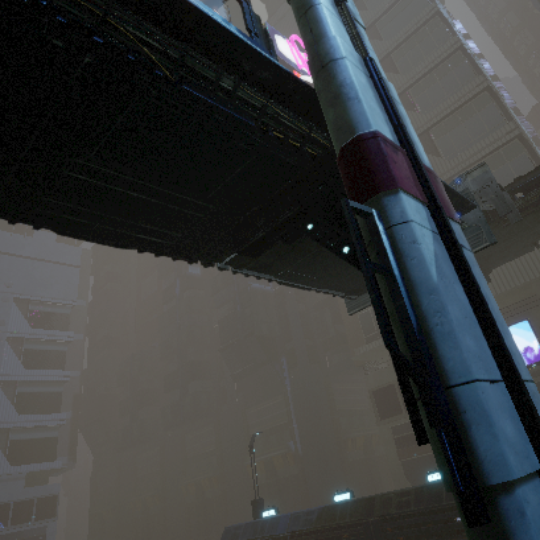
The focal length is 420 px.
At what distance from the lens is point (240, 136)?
7.01 meters

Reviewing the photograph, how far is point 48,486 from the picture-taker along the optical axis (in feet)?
203

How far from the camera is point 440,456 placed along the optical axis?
4.53m

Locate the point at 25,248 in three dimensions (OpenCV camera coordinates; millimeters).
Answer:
(-38932, -4001, 71705)

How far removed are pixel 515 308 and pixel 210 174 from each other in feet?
108

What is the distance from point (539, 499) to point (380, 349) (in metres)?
35.2

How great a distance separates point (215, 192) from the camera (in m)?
8.27

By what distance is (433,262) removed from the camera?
16.9 feet

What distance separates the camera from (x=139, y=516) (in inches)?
2400

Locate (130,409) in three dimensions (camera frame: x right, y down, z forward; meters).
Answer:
(-18.46, 18.23, 61.71)

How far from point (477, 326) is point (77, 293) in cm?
7732

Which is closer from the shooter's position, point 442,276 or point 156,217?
point 442,276

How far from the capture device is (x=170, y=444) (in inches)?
2336

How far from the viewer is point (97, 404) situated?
2783 inches

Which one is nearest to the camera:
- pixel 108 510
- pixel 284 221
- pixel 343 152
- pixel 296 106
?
pixel 343 152

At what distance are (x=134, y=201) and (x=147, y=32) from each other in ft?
11.1

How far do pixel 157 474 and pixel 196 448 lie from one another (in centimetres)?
924

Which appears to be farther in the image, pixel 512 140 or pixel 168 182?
pixel 512 140

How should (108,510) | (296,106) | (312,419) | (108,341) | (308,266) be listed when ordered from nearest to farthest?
(296,106) < (308,266) < (312,419) < (108,510) < (108,341)

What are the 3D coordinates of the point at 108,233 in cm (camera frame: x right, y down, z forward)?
(-327, -82, 895)

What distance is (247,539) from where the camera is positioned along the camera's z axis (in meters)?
26.4

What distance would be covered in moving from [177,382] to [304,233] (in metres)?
51.0

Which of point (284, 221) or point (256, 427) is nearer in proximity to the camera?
point (284, 221)
